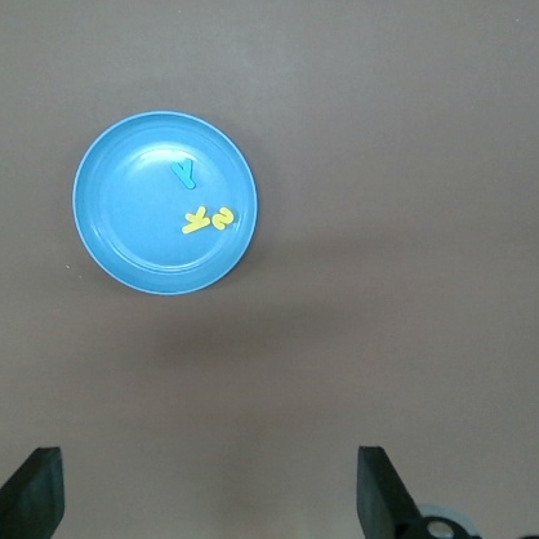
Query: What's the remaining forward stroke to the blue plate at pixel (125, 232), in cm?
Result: 40.2
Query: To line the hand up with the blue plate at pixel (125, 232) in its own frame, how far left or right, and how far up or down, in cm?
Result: left 12.3, up 6.7
